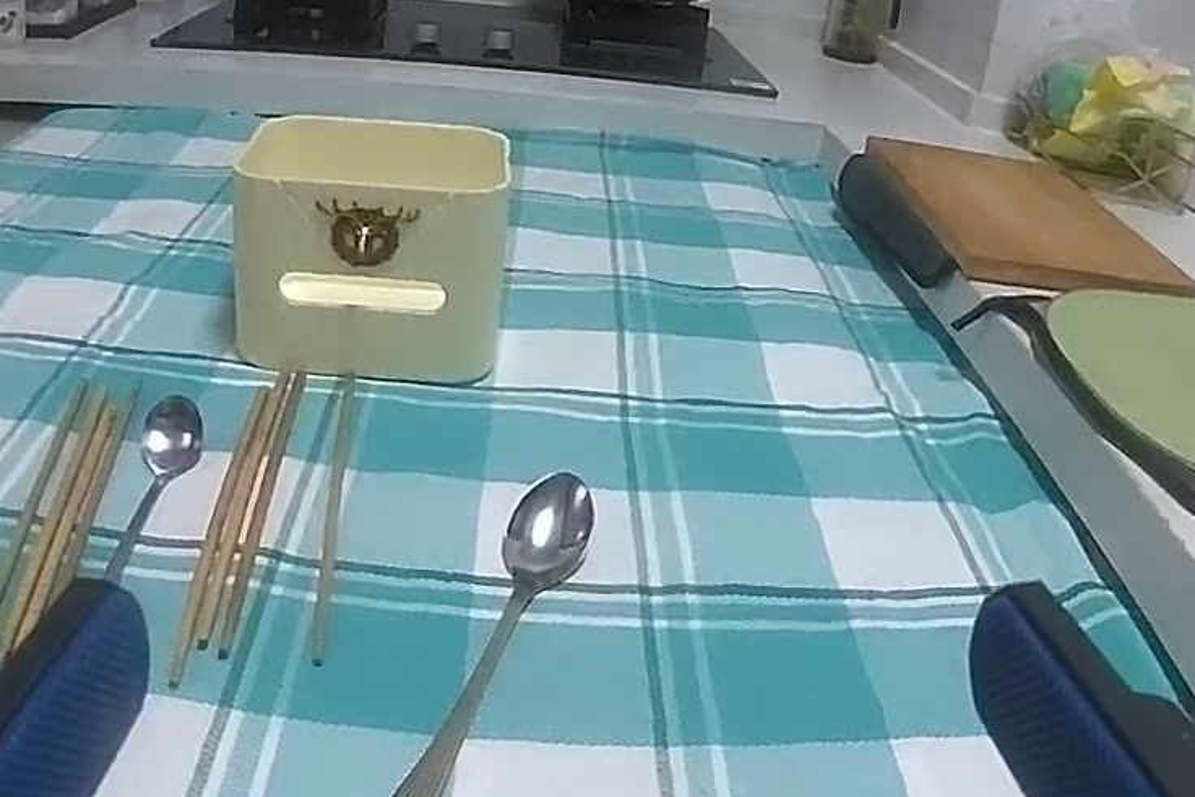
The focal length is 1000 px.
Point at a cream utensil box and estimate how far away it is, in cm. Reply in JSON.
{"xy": [369, 224], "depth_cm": 54.7}
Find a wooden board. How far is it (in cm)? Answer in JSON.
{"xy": [1018, 224], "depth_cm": 74.3}
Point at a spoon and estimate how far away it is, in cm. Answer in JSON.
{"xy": [549, 531], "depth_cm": 45.4}
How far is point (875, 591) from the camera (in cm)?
45.1
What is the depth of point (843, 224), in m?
0.940
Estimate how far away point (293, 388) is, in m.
0.567
